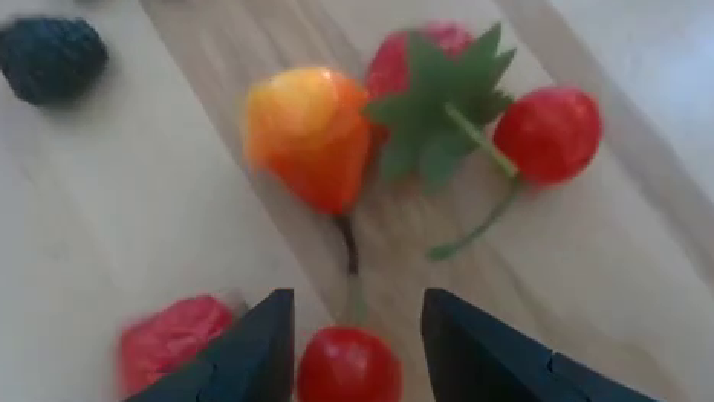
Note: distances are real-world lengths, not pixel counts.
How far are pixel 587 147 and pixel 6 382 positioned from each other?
0.150 meters

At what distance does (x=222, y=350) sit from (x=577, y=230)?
102 millimetres

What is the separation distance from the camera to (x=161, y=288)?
12.2cm

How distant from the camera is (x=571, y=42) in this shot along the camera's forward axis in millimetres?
148

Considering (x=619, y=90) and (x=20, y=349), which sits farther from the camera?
(x=619, y=90)

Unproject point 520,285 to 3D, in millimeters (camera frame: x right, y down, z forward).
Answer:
(42, 22, 131)

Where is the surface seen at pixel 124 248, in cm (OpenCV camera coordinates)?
(-6.0, 1.2, 12.4)

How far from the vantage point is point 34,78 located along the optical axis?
117 mm

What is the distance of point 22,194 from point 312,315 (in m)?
0.083

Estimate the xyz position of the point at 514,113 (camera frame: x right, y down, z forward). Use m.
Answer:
(0.036, -0.020, 0.117)

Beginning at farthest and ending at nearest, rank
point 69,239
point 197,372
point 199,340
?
1. point 69,239
2. point 199,340
3. point 197,372

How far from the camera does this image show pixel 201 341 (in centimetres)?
10.3

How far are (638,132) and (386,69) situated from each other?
0.253 feet

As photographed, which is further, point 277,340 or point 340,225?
point 340,225

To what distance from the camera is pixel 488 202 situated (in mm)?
135

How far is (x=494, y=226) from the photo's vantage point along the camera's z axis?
13.4cm

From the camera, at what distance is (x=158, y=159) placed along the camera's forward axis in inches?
5.12

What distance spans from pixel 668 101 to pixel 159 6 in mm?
147

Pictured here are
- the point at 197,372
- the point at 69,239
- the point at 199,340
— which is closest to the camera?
the point at 197,372

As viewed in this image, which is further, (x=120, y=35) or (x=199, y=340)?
(x=120, y=35)

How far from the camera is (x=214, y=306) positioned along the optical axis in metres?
0.109

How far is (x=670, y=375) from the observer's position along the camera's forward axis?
12.9 centimetres
